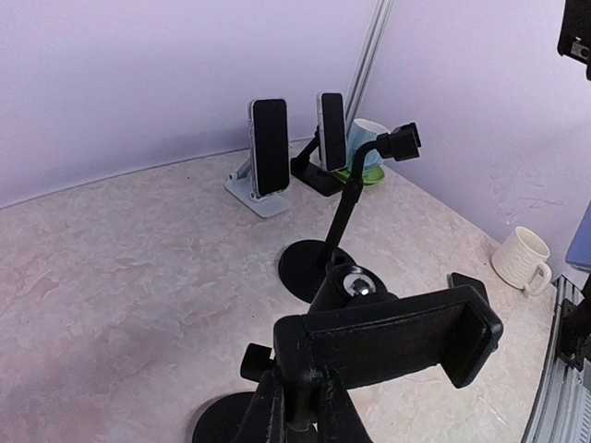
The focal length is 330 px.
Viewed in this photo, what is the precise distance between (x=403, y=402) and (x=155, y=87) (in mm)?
592

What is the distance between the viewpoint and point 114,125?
482 millimetres

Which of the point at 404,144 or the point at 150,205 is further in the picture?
the point at 150,205

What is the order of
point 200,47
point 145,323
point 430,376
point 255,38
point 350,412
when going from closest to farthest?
point 350,412
point 145,323
point 430,376
point 200,47
point 255,38

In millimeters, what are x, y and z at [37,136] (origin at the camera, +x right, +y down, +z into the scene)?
(-406, -135, 386)

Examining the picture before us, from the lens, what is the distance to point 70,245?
1.179 ft

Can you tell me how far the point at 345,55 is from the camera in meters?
0.777

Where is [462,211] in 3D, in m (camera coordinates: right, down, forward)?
(0.432, -0.027, 0.778)

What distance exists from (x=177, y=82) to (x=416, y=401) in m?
0.604

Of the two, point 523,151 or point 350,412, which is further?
point 523,151

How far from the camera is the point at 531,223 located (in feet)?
2.129

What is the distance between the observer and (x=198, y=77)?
54.4 centimetres

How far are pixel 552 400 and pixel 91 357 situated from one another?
1.945 feet

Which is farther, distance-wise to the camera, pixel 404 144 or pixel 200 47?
pixel 200 47

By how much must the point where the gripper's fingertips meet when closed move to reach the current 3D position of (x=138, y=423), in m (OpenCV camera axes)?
(-0.141, 0.126, 0.132)

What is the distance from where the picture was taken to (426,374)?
1.116 feet

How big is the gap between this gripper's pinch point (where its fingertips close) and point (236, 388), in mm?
226

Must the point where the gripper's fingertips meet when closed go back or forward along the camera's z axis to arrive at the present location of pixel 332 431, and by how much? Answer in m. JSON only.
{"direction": "back", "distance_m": 0.033}

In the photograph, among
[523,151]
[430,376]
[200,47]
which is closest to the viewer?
[430,376]

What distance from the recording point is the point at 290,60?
2.194 ft

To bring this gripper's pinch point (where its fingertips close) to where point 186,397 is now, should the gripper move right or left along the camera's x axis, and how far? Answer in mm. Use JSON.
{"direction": "left", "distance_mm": 103}

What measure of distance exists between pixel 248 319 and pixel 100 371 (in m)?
0.172

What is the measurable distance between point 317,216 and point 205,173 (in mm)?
218

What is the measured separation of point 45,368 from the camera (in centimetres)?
23.0

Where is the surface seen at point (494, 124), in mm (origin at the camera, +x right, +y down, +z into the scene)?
(468, -232, 651)

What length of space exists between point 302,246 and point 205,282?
5.77 inches

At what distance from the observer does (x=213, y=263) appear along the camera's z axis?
0.408 meters
